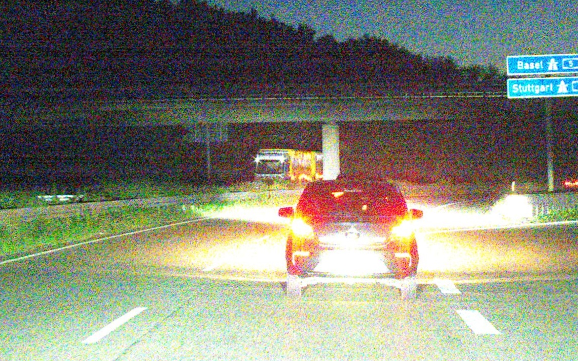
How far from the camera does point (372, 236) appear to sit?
66.4 feet

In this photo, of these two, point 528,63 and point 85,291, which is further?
point 528,63

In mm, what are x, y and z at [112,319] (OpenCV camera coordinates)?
(-1800, 1413, 17970)

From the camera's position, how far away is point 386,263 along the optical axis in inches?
794

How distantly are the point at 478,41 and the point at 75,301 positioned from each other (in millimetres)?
48950

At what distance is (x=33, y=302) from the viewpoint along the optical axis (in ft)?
66.6

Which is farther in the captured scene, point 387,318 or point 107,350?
point 387,318

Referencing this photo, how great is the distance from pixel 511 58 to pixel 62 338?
2094 inches

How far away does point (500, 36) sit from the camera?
68112 millimetres

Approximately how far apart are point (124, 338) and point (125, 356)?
173 centimetres

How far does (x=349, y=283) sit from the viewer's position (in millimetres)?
20383

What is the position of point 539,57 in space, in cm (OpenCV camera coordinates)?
(966, -471, 6766)

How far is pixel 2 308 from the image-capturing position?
19195mm

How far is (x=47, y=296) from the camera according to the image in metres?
21.4

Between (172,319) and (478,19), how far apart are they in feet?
167

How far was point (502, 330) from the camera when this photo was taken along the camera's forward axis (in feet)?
57.6

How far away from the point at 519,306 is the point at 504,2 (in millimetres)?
47953

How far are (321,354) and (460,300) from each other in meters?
7.19

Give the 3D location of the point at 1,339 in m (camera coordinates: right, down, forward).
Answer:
(-2.57, 1.41, 15.77)

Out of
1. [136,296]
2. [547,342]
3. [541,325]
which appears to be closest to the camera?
[547,342]

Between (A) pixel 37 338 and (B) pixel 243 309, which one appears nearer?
(A) pixel 37 338

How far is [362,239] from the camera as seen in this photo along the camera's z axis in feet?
66.4

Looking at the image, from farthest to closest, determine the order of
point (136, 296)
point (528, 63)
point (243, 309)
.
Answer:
1. point (528, 63)
2. point (136, 296)
3. point (243, 309)
